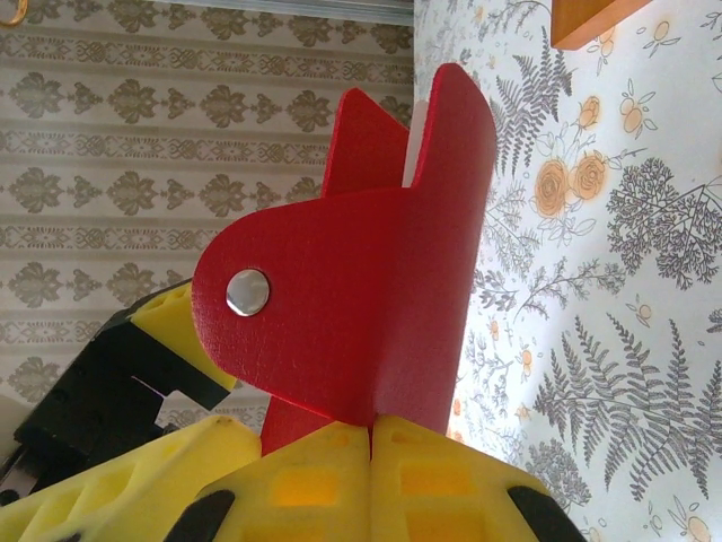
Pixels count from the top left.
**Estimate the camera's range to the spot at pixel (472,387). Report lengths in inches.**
Its depth is about 18 in.

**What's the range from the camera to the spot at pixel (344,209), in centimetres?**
9 cm from the camera.

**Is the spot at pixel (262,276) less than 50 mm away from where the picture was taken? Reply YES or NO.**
NO.

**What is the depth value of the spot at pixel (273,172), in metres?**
0.71 m from the camera.

